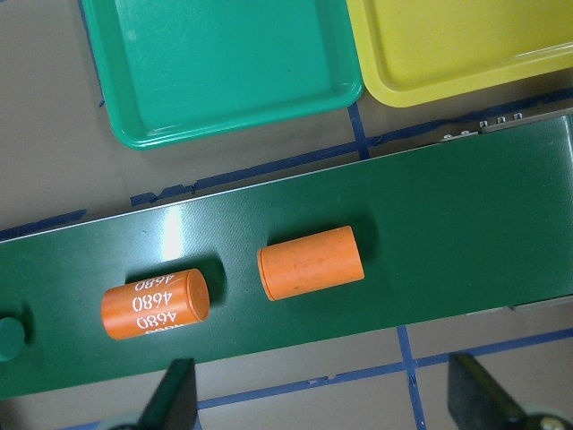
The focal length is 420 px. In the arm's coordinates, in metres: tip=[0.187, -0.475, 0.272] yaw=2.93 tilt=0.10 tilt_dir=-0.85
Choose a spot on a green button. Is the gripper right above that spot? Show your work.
Green button: pixel (11, 327)
Going straight down, the gripper lands at: (320, 274)
Error right in the image ≈ -0.291 m
Error up in the image ≈ -0.053 m
Image right, in the arm's axes = (cos(yaw), sin(yaw)) = (cos(2.93), sin(2.93)) = (-0.978, 0.210)
Image up, in the arm's axes = (-sin(yaw), cos(yaw)) = (-0.210, -0.978)
Move = error right · image right + error up · image up = -0.291 · (-0.978, 0.210) + (-0.053) · (-0.210, -0.978) = (0.296, -0.009) m
Target = tip + move = (0.187, -0.475) + (0.296, -0.009) = (0.483, -0.484) m
Length of the move = √(0.296² + (-0.009)²) = 0.296 m
Lined up (within 0.02 m)? 0.296 ≥ 0.02, so no
